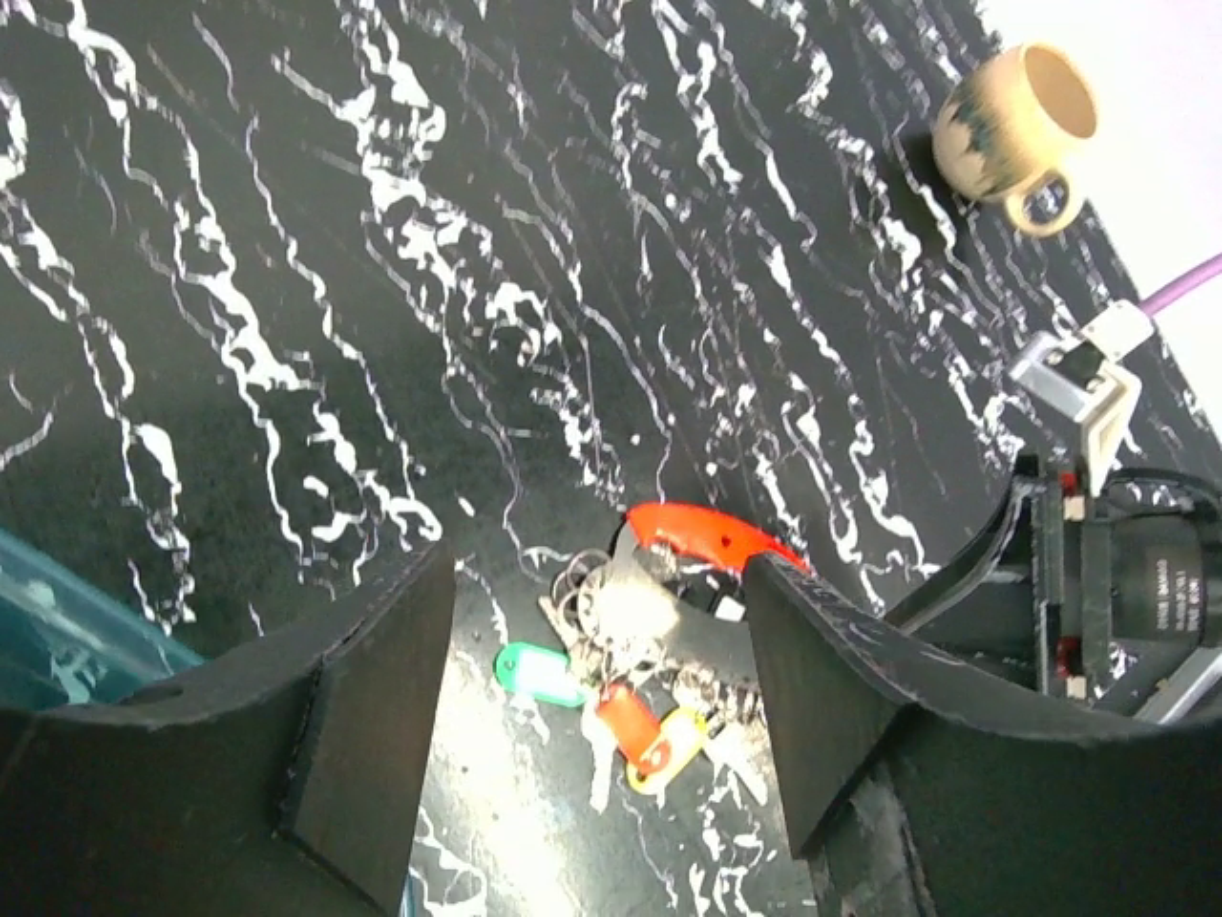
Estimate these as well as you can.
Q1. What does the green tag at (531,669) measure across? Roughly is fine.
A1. about 1 inch

